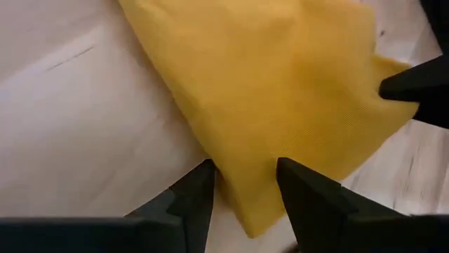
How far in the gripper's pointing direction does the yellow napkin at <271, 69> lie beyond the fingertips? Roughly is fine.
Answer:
4 centimeters.
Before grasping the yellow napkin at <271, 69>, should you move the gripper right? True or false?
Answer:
True.
